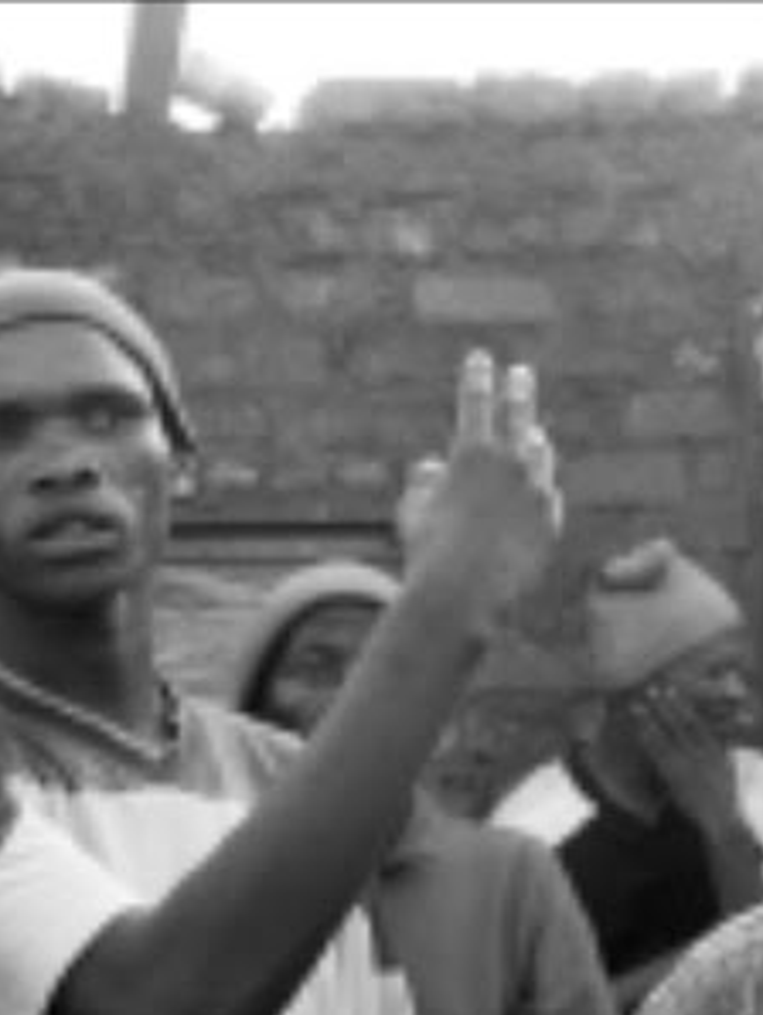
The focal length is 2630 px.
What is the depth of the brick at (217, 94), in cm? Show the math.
Edges: (179, 63), (265, 117)
Physical size ~ 21.3 cm
Size in the image = sqrt((265 - 179)**2 + (117 - 63)**2) = 102 px
Distance = focal length * physical size / size in the image = 2630 * 21.3 / 102 = 549.2 cm
